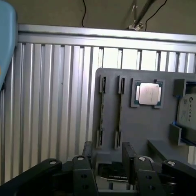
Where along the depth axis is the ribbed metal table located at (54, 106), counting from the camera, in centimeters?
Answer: About 33.6 centimeters from the camera.
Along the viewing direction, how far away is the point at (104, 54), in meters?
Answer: Close to 0.333 meters.
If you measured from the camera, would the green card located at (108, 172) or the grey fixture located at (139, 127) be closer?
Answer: Should be the green card.
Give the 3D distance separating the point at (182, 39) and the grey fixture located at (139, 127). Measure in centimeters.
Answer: Roughly 20.3 centimeters.
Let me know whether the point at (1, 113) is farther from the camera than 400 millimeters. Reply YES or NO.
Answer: NO
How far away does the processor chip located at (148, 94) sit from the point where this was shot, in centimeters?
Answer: I'd say 31.9 centimeters.
